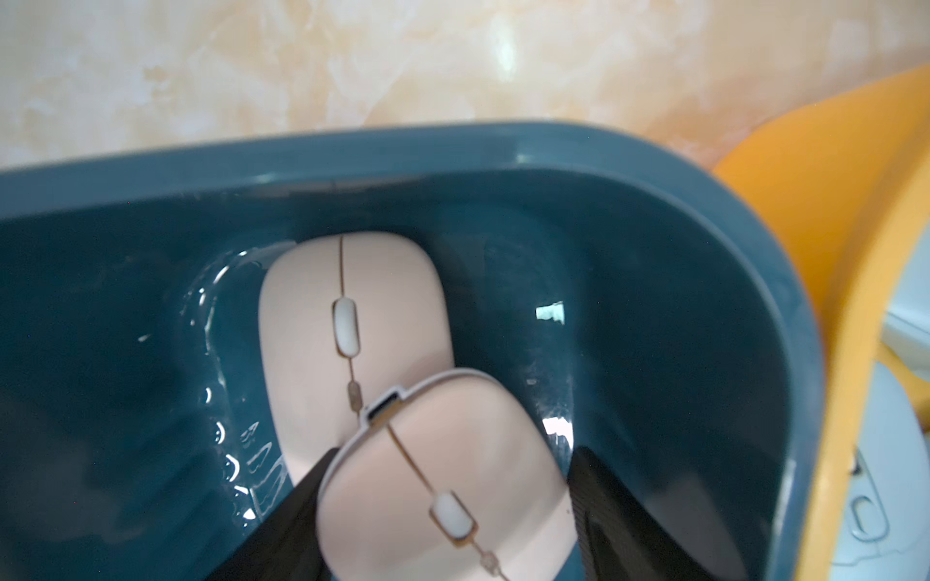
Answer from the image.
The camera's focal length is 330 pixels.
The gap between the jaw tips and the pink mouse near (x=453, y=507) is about 18 millimetres.
